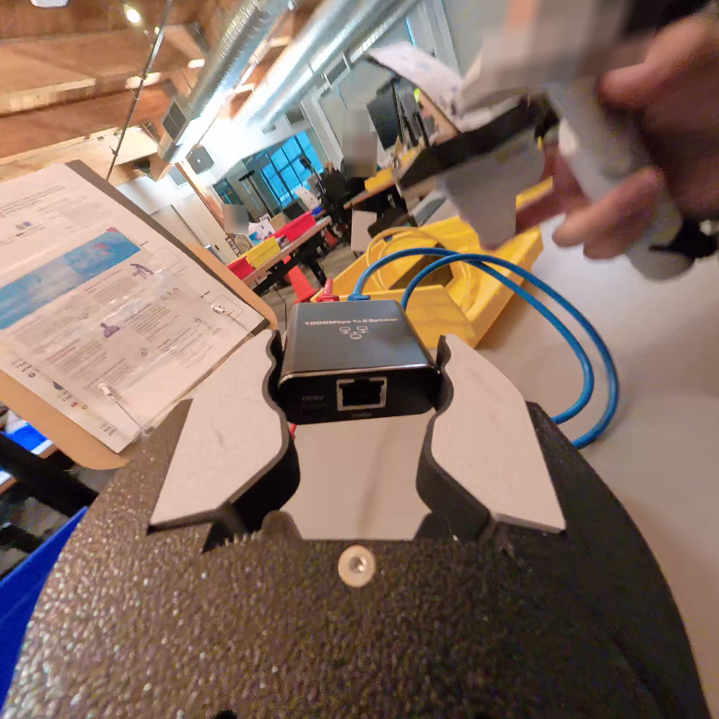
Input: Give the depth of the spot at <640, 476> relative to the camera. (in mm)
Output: Roughly 196 millimetres.
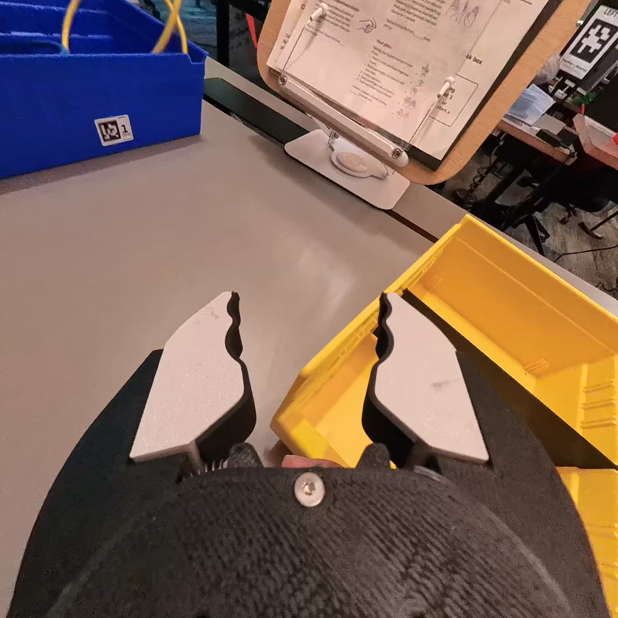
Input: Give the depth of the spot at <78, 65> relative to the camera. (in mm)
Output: Roughly 254 millimetres.
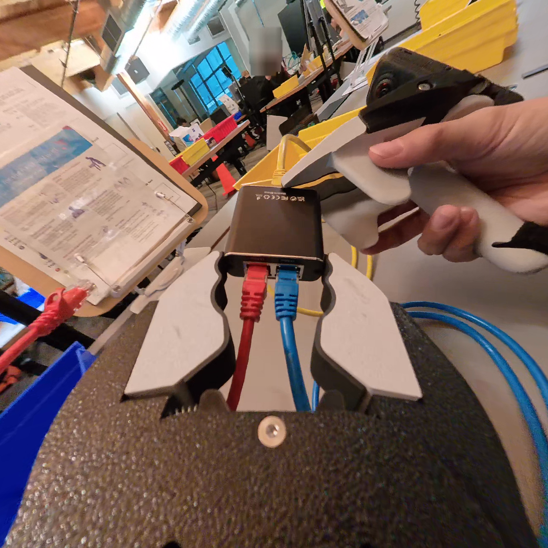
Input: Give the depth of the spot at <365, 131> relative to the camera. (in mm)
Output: Roughly 130 millimetres.
